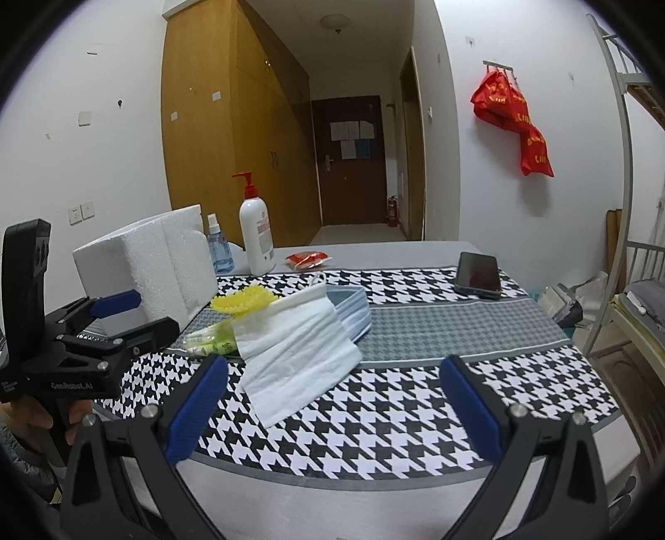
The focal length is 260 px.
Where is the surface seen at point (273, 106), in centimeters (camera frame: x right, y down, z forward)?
(-53.1, -157.8, 184.0)

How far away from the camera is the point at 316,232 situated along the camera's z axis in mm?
3630

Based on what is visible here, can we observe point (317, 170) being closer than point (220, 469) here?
No

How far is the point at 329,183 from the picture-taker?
3.730 m

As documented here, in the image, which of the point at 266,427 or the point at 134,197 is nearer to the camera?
the point at 266,427

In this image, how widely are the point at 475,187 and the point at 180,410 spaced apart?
1.443 meters

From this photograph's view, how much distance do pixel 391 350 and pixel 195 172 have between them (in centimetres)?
167.1

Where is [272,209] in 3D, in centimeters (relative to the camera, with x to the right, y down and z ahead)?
(-49.0, -59.9, 197.8)

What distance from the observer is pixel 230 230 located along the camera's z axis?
1537mm

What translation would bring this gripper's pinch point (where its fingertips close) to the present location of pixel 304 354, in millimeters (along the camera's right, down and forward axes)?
(-29, 32, 105)

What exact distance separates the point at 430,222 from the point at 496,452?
2.029m

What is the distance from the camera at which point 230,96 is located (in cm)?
114.6

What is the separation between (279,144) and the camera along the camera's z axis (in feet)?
6.726

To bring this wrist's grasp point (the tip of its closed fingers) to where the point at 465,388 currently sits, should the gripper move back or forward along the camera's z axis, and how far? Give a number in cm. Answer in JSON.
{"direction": "back", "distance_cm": 4.7}

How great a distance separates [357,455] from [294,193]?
8.906ft

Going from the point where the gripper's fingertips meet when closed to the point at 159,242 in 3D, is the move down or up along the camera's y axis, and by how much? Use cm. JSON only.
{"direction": "up", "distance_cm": 8.9}

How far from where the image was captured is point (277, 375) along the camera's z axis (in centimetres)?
22.4

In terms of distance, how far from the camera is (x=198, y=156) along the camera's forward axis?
1324 millimetres

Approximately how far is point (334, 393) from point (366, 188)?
3844mm

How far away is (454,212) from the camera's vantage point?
1.298m

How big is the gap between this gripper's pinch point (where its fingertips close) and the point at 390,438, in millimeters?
100

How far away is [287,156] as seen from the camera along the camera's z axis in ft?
7.558

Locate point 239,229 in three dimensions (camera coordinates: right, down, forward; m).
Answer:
(-0.598, -0.339, 1.525)

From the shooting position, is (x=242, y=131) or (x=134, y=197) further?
(x=242, y=131)

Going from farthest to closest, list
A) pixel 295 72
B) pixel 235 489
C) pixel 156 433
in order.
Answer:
pixel 295 72 > pixel 235 489 > pixel 156 433

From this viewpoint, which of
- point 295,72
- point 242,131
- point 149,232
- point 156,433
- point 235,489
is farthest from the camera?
point 295,72

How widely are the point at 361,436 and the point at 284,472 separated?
0.066 meters
